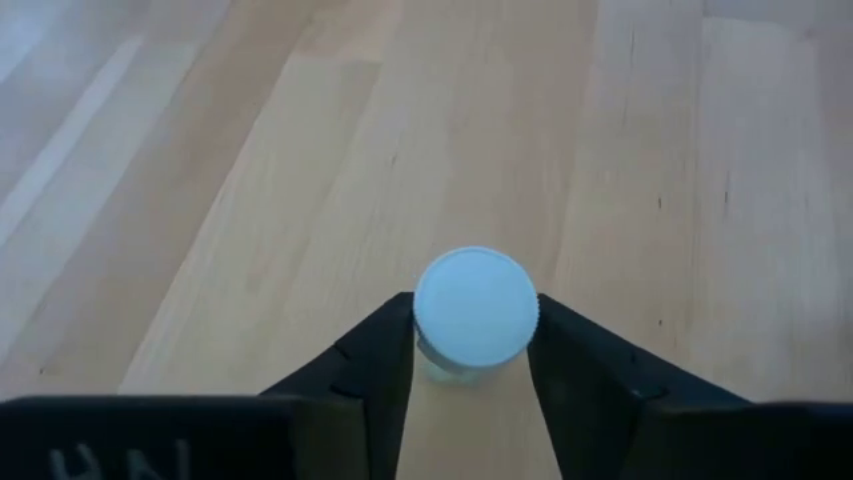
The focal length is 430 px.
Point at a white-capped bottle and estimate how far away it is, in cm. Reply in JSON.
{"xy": [475, 307], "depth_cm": 9.3}
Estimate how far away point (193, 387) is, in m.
0.149
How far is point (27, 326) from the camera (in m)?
0.163
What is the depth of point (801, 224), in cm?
15.8
